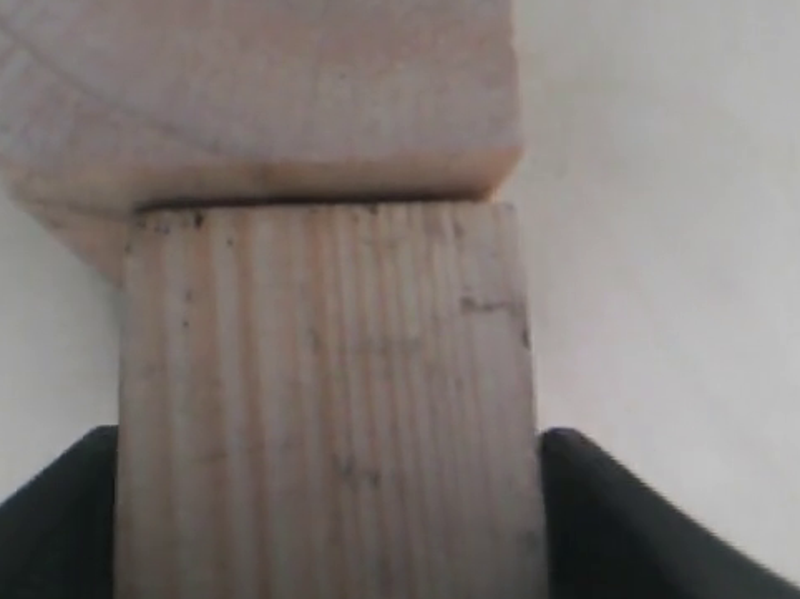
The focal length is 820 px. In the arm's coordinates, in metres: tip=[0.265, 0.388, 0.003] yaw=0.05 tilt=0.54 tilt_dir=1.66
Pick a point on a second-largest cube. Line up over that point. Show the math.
Second-largest cube: at (254, 43)
Where the gripper would land: (329, 475)
Gap right in the image ≈ -0.009 m
Gap up in the image ≈ 0.049 m
Image right, in the arm's axes = (cos(yaw), sin(yaw)) = (cos(0.05), sin(0.05)) = (0.999, 0.050)
Image up, in the arm's axes = (-sin(yaw), cos(yaw)) = (-0.050, 0.999)
Move = gap right * image right + gap up * image up = -0.009 * (0.999, 0.050) + 0.049 * (-0.050, 0.999) = (-0.011, 0.049) m
Target = tip + move = (0.265, 0.388) + (-0.011, 0.049) = (0.254, 0.437) m
Distance to move = sqrt((-0.011)^2 + 0.049^2) = 0.050 m
Lined up to begin with (within 0.02 m)? 0.050 >= 0.02, so no
